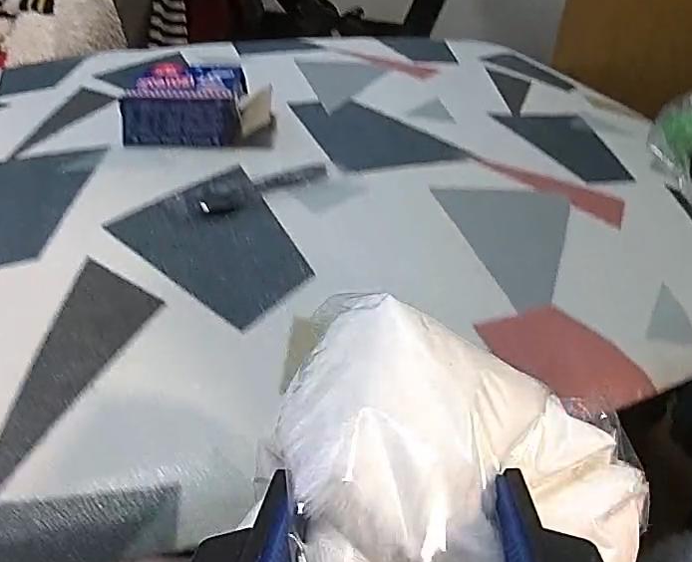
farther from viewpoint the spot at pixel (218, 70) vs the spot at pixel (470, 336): The spot at pixel (218, 70)
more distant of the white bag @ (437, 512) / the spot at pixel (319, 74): The spot at pixel (319, 74)
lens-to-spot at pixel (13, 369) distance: 0.248 m
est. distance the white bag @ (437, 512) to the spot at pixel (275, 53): 0.614 m
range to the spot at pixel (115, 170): 0.400 m
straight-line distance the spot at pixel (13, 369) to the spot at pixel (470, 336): 0.218 m
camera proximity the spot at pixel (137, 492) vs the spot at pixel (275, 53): The spot at pixel (137, 492)
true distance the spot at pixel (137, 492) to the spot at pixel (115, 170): 0.259 m
